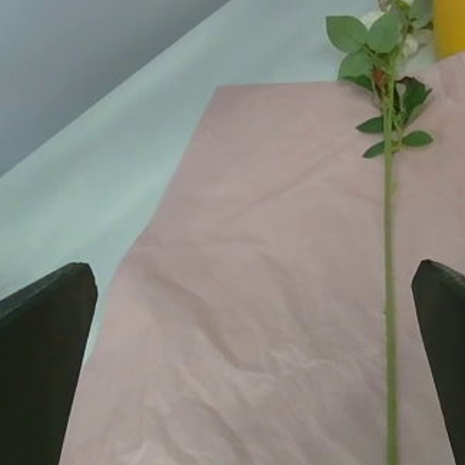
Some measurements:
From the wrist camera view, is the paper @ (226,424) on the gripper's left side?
yes
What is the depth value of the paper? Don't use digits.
forty-one centimetres
